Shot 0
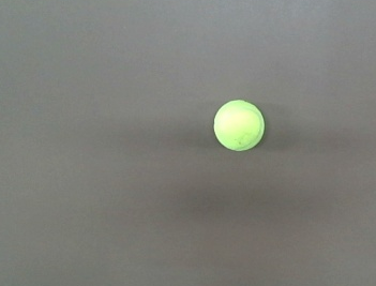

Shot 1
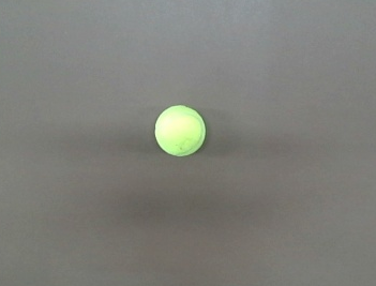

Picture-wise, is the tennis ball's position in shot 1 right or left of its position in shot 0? left
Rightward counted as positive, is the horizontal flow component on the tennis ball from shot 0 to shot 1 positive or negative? negative
